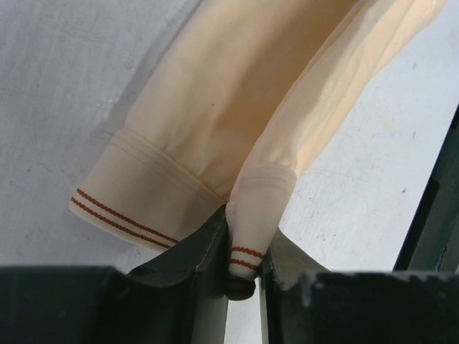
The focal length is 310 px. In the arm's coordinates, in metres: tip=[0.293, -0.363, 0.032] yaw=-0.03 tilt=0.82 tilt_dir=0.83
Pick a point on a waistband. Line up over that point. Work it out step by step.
Waistband: at (247, 248)
Spot straight below the gripper: (224, 198)
Gap right in the image ~ -0.023 m (as if seen from straight overhead; perspective puts the point's pixel right of the landing spot)
Gap up in the image ~ 0.005 m (as if seen from straight overhead; perspective puts the point's pixel below the landing spot)
Image right, in the arm's axes = (cos(yaw), sin(yaw)) = (cos(-0.03), sin(-0.03)) = (1.000, -0.030)
Image up, in the arm's axes = (-sin(yaw), cos(yaw)) = (0.030, 1.000)
Move = gap right * image right + gap up * image up = -0.023 * (1.000, -0.030) + 0.005 * (0.030, 1.000) = (-0.023, 0.006) m
Target = tip + move = (0.293, -0.363) + (-0.023, 0.006) = (0.270, -0.357) m
Distance to move = sqrt((-0.023)**2 + 0.006**2) = 0.024 m
Lined up already (within 0.02 m)? 0.024 >= 0.02, so no
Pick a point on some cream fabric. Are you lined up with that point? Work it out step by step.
Cream fabric: at (240, 92)
Spot straight below the gripper: (224, 198)
Gap right in the image ~ 0.011 m
Gap up in the image ~ 0.054 m
Image right, in the arm's axes = (cos(yaw), sin(yaw)) = (cos(-0.03), sin(-0.03)) = (1.000, -0.030)
Image up, in the arm's axes = (-sin(yaw), cos(yaw)) = (0.030, 1.000)
Move = gap right * image right + gap up * image up = 0.011 * (1.000, -0.030) + 0.054 * (0.030, 1.000) = (0.013, 0.054) m
Target = tip + move = (0.293, -0.363) + (0.013, 0.054) = (0.306, -0.309) m
Distance to move = sqrt(0.013**2 + 0.054**2) = 0.056 m
Lined up (within 0.02 m)? 0.056 >= 0.02, so no
